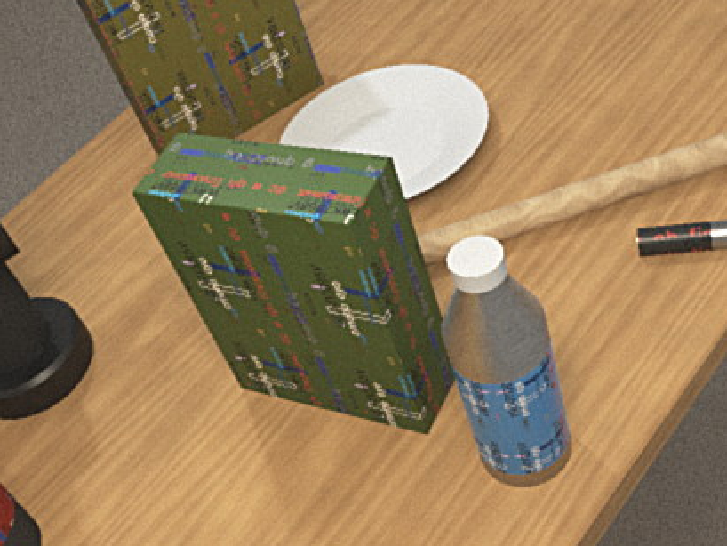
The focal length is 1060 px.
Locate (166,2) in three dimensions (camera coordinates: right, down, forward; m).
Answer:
(-0.167, -0.228, 0.906)

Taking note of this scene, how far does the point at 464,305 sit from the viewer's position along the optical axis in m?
0.577

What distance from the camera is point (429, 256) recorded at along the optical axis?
813 millimetres

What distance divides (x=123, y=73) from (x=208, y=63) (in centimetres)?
7.9

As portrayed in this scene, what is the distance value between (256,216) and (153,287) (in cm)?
31.1

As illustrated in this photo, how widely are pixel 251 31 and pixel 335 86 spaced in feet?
0.300

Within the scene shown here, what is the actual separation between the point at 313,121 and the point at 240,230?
0.362 m

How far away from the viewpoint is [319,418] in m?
0.753

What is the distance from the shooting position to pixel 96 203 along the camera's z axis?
3.285ft

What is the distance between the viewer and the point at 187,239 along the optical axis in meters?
0.665

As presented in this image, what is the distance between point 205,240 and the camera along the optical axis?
0.657 meters

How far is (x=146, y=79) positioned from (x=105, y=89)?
196.1 cm

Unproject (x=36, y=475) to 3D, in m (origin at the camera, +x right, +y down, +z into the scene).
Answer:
(-0.245, 0.152, 0.785)

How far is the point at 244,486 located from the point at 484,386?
214 mm

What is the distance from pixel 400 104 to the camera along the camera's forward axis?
97.3 centimetres

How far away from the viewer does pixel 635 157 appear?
0.853m

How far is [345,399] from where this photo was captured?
28.79 inches

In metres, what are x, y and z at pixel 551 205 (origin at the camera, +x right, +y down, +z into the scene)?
(0.142, -0.051, 0.807)
